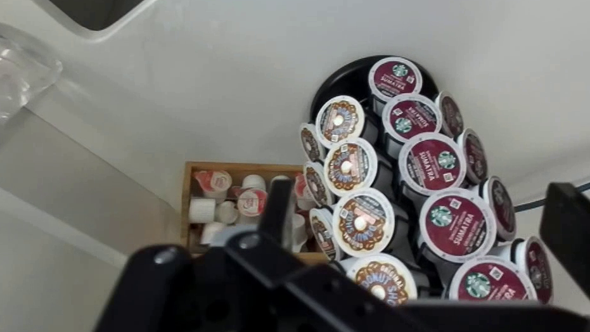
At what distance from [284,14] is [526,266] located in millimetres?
300

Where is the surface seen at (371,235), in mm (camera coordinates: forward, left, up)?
(326, -54, -49)

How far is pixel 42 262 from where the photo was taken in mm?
443

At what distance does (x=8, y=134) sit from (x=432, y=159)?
38.3cm

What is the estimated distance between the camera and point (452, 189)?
313mm

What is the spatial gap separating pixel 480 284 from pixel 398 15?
0.909 feet

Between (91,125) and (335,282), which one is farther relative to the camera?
(91,125)

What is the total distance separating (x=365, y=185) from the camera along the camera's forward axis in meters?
0.364

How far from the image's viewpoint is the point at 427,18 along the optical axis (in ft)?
1.474

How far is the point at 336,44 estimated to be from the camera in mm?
461

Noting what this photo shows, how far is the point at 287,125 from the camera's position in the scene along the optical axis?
0.529 m

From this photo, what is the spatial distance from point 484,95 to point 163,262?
1.620ft

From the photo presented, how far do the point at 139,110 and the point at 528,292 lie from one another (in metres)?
0.401

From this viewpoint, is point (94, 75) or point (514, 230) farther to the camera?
point (94, 75)

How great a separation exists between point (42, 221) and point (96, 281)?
0.261ft

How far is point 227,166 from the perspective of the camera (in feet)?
1.843

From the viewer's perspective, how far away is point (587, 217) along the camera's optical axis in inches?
5.04

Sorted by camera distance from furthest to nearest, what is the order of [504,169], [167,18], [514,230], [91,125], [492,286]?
[504,169] → [91,125] → [167,18] → [514,230] → [492,286]

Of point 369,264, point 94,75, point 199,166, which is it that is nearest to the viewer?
point 369,264

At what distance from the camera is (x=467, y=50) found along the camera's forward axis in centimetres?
47.7

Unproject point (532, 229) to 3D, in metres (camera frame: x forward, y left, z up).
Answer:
(0.696, -0.367, -0.097)

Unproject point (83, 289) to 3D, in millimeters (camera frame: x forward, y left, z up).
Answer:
(467, 200, -117)
